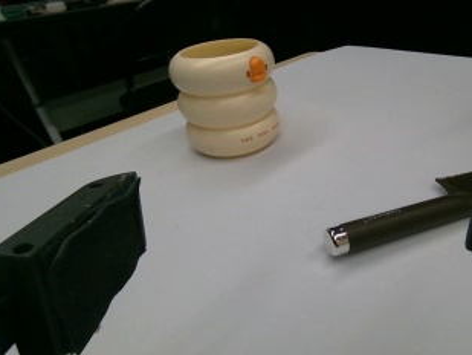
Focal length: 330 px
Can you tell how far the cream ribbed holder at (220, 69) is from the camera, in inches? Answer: Looking through the camera, the cream ribbed holder at (220, 69) is about 11.3 inches away.
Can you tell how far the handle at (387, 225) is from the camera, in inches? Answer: Looking through the camera, the handle at (387, 225) is about 8.4 inches away.
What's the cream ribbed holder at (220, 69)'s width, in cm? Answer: A grasp on the cream ribbed holder at (220, 69) requires a jaw opening of about 9.7 centimeters.
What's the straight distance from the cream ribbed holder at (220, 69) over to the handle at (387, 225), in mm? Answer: Between the cream ribbed holder at (220, 69) and the handle at (387, 225), the distance is 190 millimeters.
